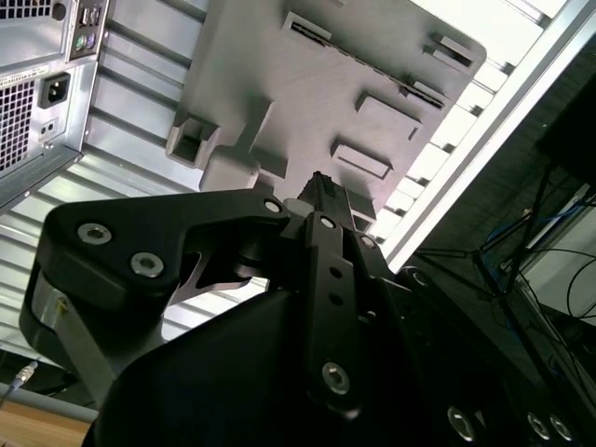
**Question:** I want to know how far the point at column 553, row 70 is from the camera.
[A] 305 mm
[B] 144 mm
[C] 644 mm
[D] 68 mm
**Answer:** [A]

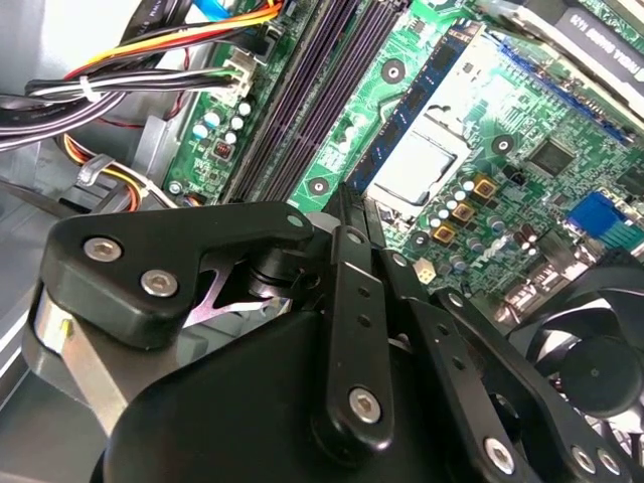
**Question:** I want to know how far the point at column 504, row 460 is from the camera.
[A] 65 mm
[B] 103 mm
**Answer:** [A]

